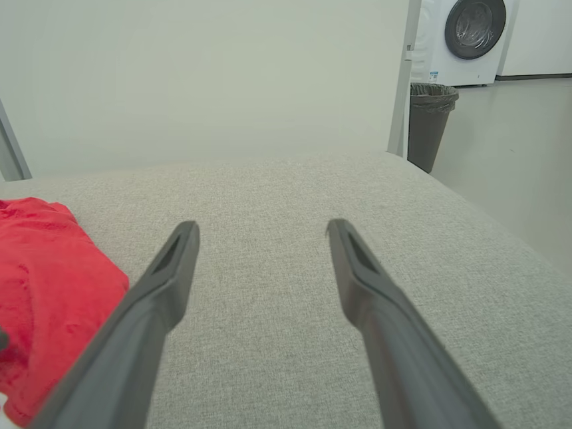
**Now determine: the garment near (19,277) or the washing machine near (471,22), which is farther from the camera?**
the washing machine

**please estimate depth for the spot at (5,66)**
62.3 cm

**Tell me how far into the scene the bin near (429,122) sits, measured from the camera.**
119.2 cm

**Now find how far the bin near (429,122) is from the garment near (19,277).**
125.4 cm

